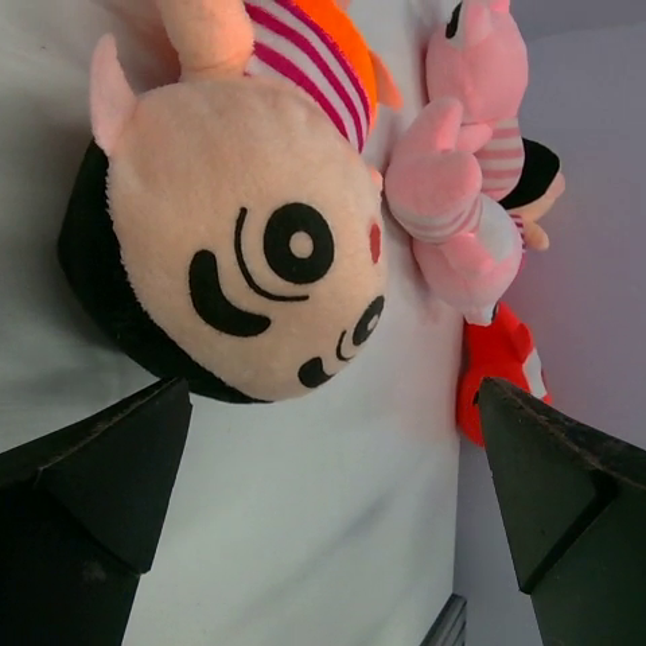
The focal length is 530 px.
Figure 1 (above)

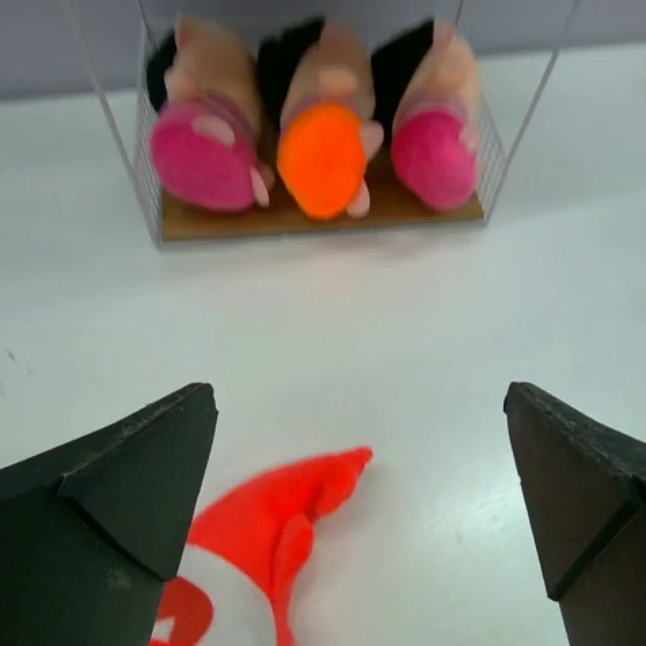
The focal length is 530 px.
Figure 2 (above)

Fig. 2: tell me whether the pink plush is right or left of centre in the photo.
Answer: Right.
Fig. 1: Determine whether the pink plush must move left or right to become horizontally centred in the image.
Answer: Left.
